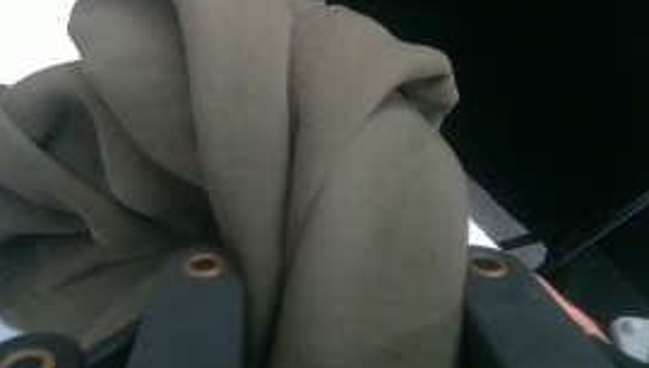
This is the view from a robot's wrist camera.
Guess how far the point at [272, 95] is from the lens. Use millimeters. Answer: 79 millimeters or so.
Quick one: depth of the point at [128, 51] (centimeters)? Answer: About 8.9 centimeters from the camera.
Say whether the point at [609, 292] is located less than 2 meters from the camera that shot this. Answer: yes
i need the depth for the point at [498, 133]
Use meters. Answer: 0.995 meters from the camera.
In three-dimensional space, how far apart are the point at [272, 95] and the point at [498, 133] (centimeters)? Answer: About 97.4 centimeters, straight-line.
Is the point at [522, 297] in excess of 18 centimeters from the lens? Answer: no
